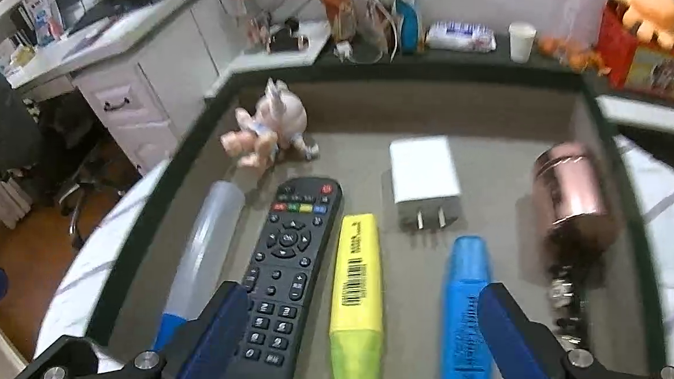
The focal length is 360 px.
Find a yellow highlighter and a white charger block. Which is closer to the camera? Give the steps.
Yellow highlighter: pixel (355, 330), depth ≈ 16.4 cm
White charger block: pixel (426, 186), depth ≈ 20.5 cm
Comparison: 16.4 < 20.5
Answer: yellow highlighter
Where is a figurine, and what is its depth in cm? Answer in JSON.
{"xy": [281, 121], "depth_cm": 24.7}
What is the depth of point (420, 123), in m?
0.266
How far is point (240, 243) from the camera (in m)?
0.226
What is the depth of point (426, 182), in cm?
20.7
